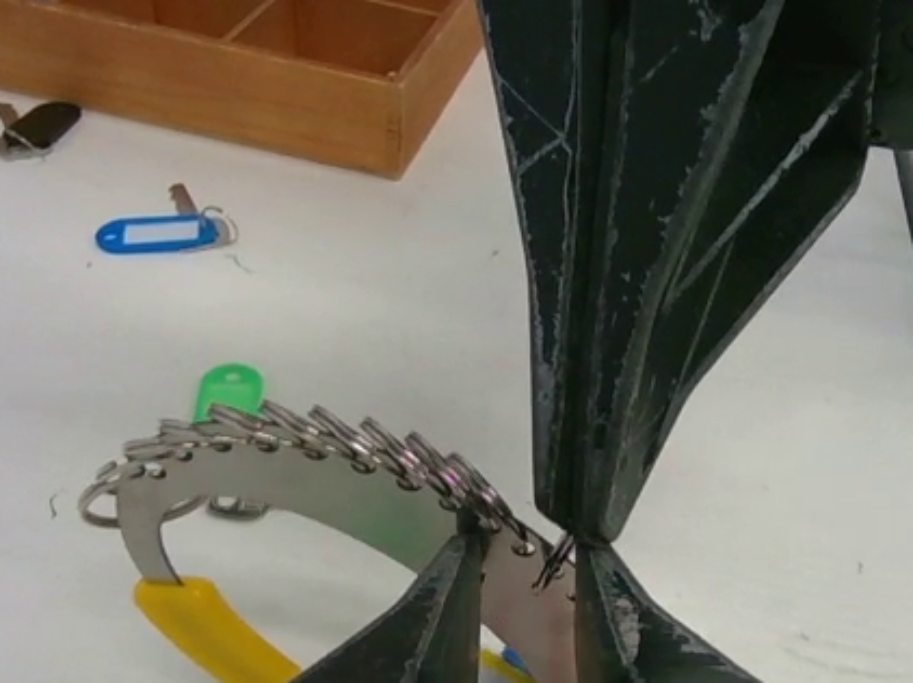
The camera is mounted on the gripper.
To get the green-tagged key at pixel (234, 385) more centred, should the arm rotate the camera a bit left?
yes
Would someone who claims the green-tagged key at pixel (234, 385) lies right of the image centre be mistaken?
yes
